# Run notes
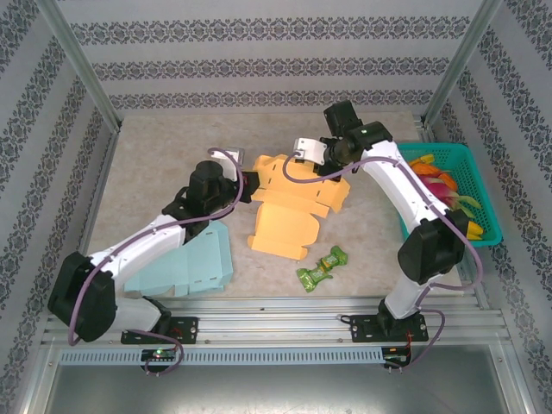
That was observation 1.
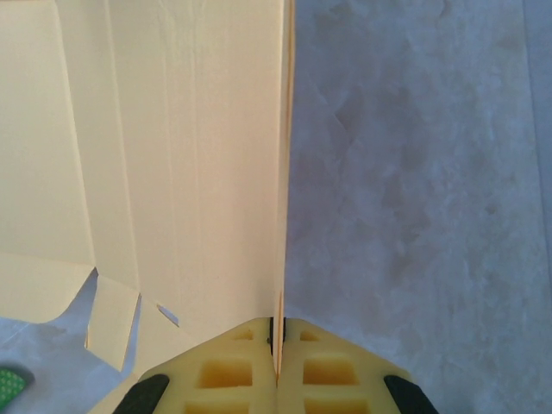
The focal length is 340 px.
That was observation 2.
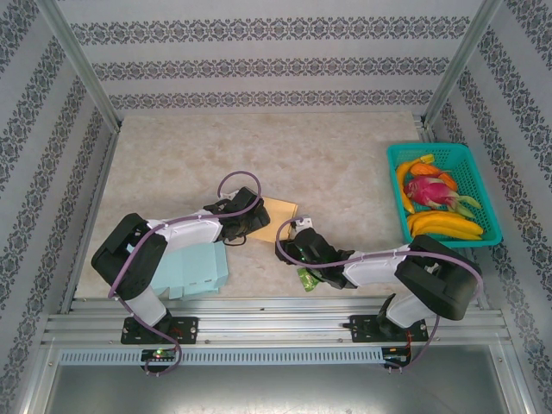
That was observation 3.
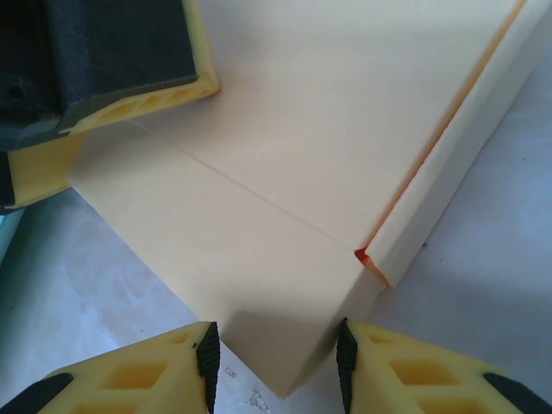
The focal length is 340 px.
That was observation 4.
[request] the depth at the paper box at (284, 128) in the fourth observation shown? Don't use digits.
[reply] Eleven centimetres.
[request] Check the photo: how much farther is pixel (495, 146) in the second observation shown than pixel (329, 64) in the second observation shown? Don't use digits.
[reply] Seven centimetres.
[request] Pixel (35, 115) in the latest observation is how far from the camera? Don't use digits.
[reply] Seven centimetres.
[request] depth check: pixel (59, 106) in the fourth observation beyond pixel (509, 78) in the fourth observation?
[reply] No.
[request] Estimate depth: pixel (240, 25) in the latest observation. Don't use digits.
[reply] Thirteen centimetres.
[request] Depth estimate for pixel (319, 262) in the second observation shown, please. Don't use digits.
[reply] Thirty-two centimetres.
